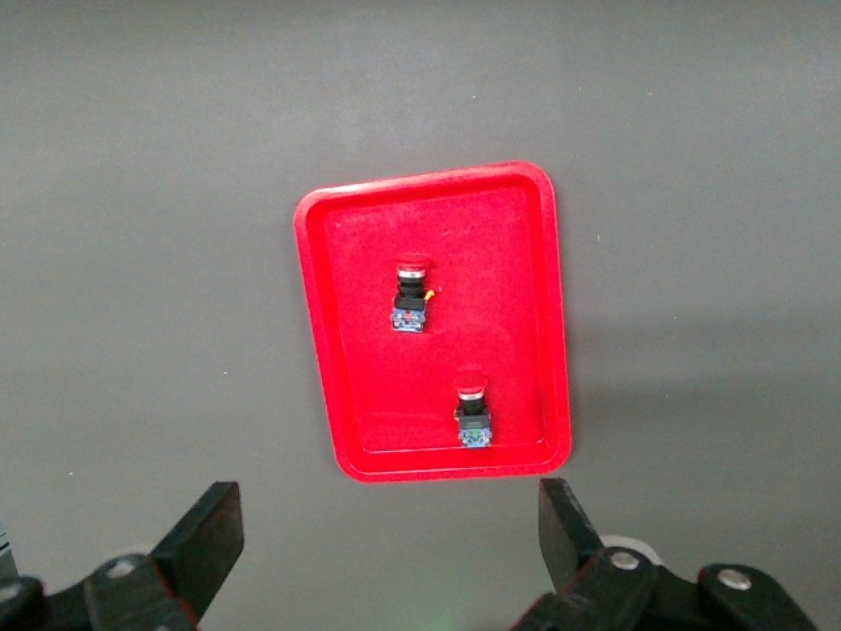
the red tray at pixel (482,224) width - 26.7 centimetres
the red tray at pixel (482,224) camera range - 52.8 centimetres
